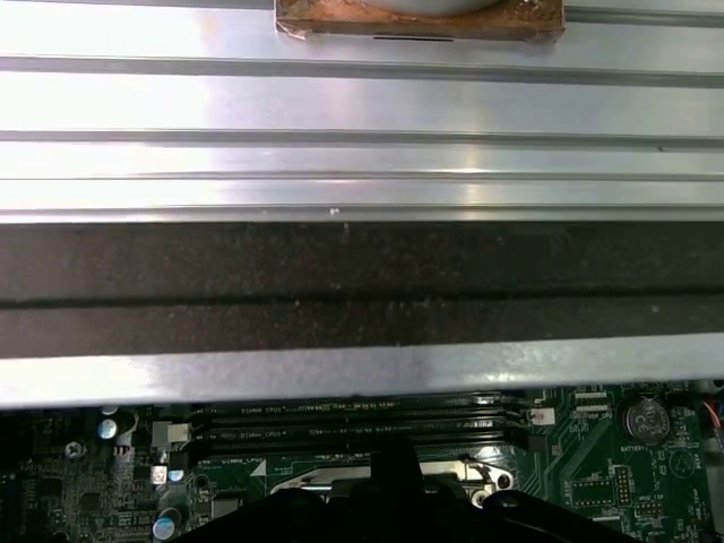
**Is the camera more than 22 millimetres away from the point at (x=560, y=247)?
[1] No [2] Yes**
2

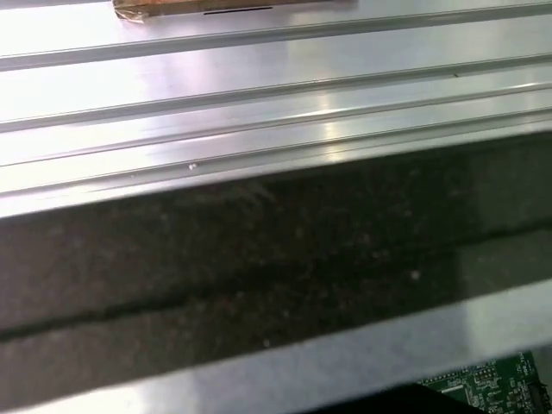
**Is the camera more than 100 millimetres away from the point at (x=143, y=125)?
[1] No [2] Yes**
2

